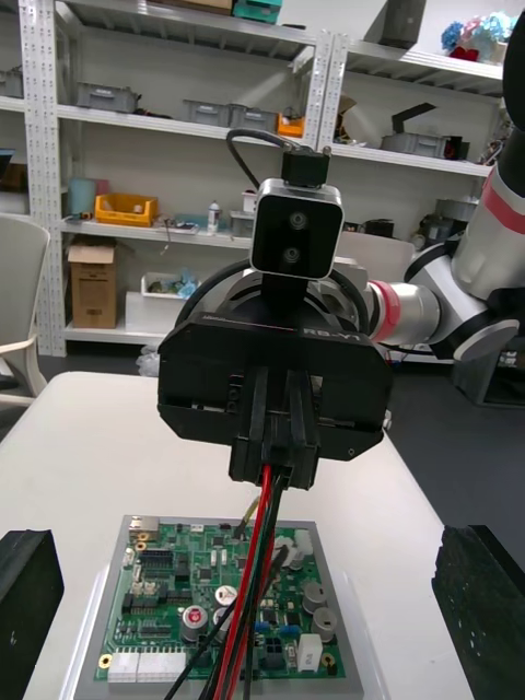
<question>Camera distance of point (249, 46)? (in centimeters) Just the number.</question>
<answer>248.2</answer>
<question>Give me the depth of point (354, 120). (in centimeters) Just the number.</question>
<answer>281.4</answer>
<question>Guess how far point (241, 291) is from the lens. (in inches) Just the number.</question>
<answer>10.6</answer>
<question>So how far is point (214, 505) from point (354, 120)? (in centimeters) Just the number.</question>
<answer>286.4</answer>
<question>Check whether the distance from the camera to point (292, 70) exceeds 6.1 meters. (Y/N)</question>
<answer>N</answer>
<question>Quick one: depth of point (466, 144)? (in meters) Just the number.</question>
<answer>2.693</answer>
